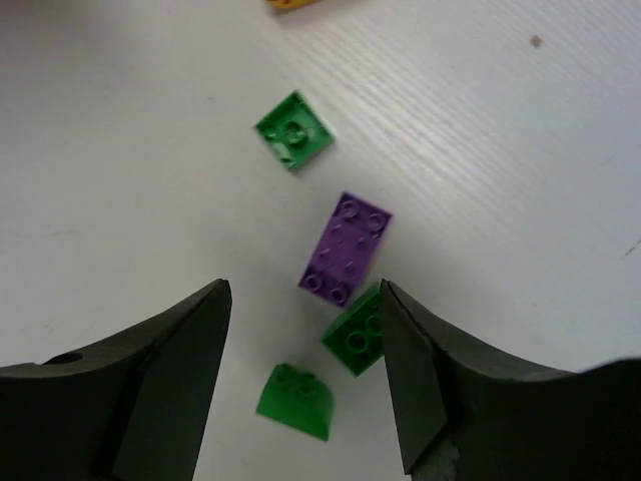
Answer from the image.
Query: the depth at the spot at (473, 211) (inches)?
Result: 9 in
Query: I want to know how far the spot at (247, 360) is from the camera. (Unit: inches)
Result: 11 in
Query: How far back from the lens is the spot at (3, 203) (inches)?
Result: 11 in
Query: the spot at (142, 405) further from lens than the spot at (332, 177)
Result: No
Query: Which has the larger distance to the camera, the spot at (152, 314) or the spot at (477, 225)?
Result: The spot at (152, 314)
